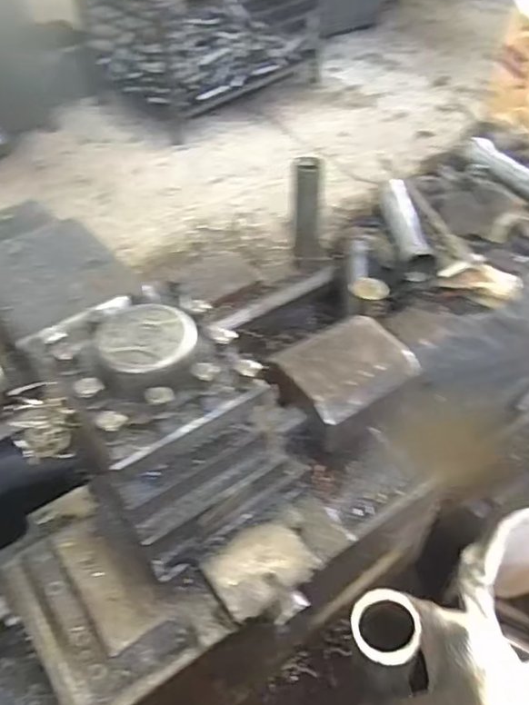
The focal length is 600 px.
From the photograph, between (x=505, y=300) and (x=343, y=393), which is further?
(x=505, y=300)

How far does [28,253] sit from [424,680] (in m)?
0.725

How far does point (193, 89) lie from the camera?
270.6 centimetres

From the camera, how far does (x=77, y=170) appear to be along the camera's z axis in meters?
2.707

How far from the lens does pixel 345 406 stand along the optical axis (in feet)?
2.094

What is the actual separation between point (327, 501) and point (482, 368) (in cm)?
39.2

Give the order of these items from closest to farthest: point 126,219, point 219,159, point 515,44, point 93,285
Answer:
point 93,285, point 515,44, point 126,219, point 219,159

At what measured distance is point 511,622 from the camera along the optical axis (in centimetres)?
120.7

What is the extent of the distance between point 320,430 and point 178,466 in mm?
168

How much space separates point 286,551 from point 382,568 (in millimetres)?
242

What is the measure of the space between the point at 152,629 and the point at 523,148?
3.224 ft

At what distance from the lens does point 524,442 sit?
3.520ft

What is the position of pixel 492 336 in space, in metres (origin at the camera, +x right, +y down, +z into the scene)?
(0.337, -0.024, 0.872)

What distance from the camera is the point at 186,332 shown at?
0.532 metres

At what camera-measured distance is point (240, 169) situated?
2.696 metres

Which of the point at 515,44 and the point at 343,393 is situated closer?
the point at 343,393

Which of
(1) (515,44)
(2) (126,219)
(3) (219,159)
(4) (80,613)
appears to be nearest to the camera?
(4) (80,613)

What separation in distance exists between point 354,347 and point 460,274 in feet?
0.982

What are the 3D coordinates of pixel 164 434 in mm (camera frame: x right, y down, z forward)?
(-84, 70, 511)

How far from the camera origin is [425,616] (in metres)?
0.415

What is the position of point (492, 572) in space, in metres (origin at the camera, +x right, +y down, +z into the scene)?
(0.366, 0.355, 0.943)

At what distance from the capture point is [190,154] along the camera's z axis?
9.113ft

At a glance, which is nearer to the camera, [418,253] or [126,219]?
[418,253]
